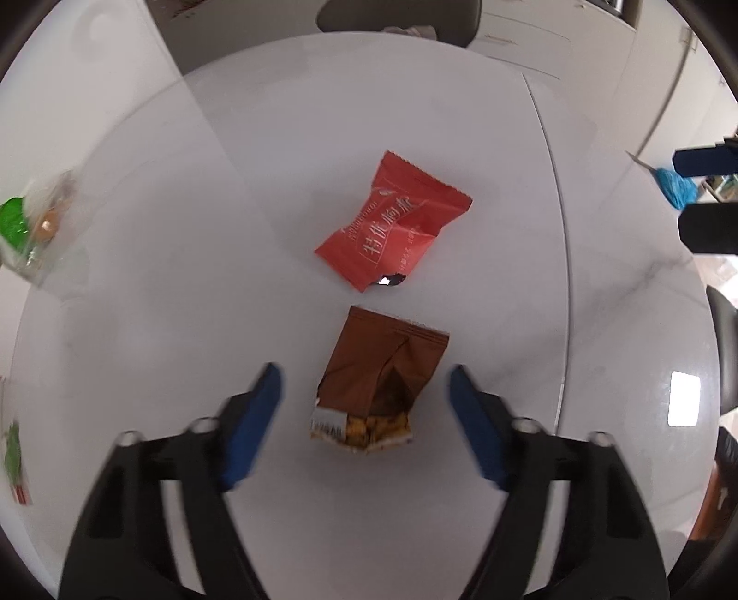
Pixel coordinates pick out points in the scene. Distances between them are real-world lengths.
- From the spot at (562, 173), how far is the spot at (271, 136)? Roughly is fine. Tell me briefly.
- Straight line: 25 centimetres.
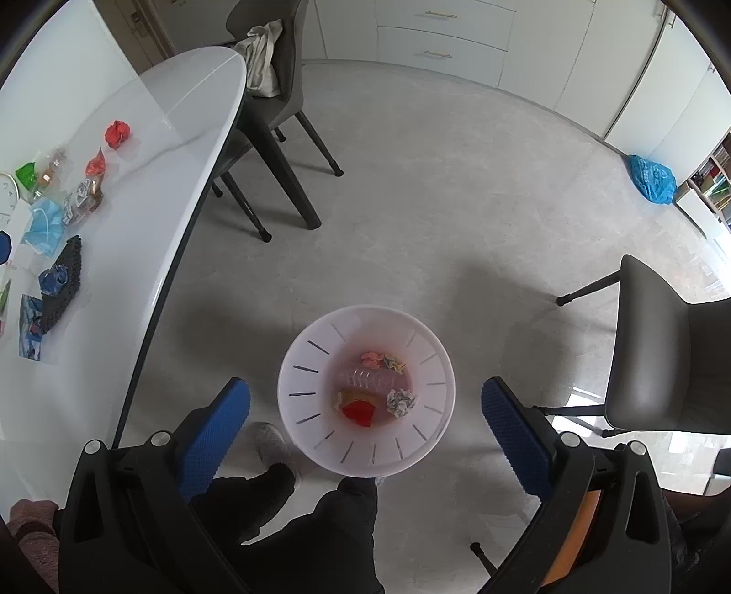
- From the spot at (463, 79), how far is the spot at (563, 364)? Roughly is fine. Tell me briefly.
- Straight line: 174 centimetres.
